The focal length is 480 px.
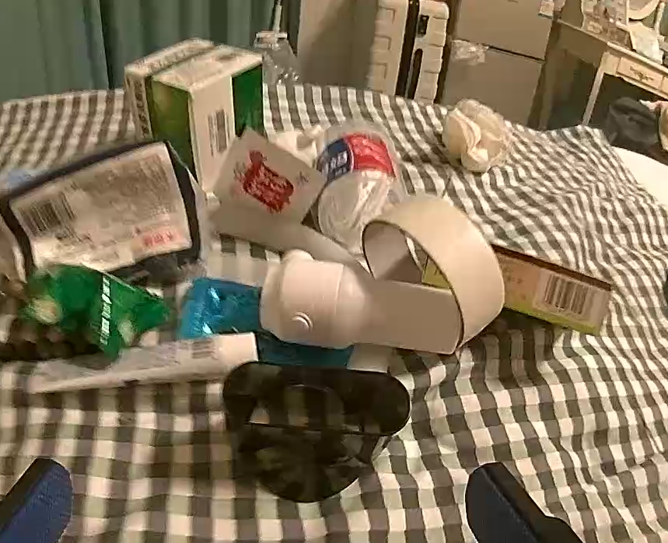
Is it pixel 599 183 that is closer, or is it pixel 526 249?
pixel 526 249

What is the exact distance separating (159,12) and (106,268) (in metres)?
1.915

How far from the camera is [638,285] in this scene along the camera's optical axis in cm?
34.4

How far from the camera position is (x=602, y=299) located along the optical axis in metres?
0.223

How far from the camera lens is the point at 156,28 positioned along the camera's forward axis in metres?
1.760

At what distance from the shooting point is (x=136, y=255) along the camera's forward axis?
26.6cm

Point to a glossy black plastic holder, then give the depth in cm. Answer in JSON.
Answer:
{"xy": [317, 425], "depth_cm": 16.8}

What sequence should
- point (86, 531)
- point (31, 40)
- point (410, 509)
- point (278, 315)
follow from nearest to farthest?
1. point (86, 531)
2. point (410, 509)
3. point (278, 315)
4. point (31, 40)

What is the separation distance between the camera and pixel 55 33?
144.0 centimetres

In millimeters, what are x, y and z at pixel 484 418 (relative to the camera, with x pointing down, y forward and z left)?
(72, 228, -79)

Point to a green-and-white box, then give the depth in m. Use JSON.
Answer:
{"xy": [200, 106], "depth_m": 0.300}

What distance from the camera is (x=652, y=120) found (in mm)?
1394

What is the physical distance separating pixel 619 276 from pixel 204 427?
33.3 cm

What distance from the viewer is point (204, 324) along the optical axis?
0.809 ft

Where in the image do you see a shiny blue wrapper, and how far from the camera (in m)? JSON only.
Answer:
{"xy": [219, 304], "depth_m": 0.259}

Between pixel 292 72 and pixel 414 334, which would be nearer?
pixel 414 334

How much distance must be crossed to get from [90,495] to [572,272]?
25.2 cm

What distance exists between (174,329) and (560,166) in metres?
0.418

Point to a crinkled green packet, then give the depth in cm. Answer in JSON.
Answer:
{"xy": [95, 304], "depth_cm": 20.6}

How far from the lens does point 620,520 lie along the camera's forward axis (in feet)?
0.600

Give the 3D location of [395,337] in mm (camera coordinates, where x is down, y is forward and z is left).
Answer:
(31, 229, -30)

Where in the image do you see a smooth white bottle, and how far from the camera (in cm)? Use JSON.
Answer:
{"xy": [325, 296], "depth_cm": 22.2}

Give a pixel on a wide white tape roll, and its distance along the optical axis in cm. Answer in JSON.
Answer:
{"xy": [442, 261], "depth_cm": 20.9}
